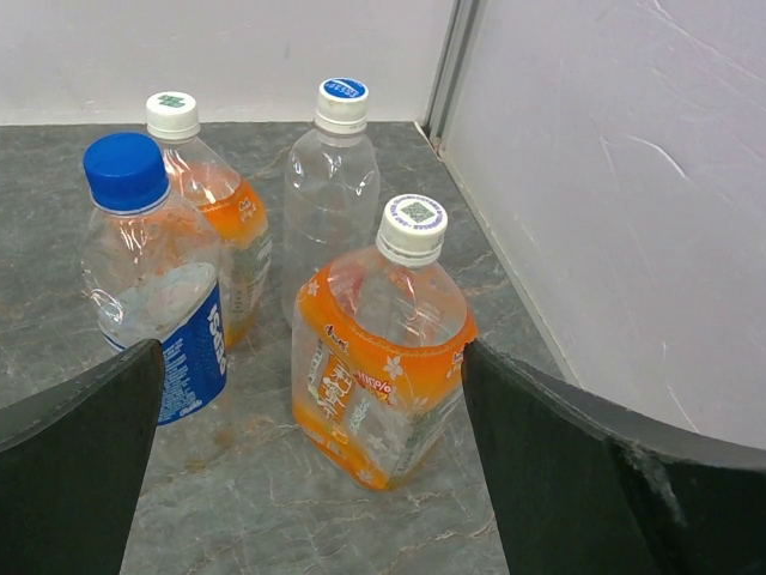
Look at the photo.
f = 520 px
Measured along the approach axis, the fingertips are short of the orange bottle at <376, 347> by 5.6 cm.
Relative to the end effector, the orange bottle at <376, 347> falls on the right.
